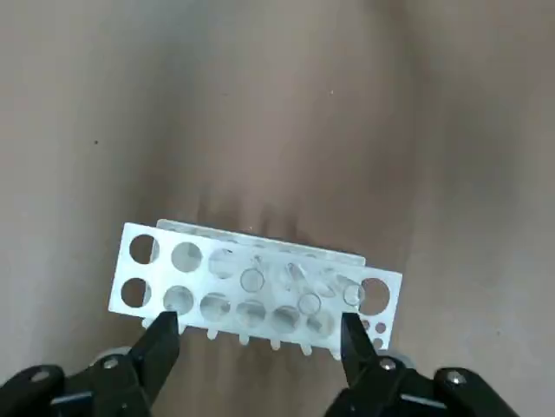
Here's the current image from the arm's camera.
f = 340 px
Q: Relative to the camera, is pixel 500,370 nearer than the rack at pixel 138,270? Return a boolean.
A: False
Q: What is the depth value of pixel 186,162, in centimetres?
A: 35.0
Q: Is the gap between the camera and pixel 62,154 smaller than 63 centimetres? Return a boolean.
A: True
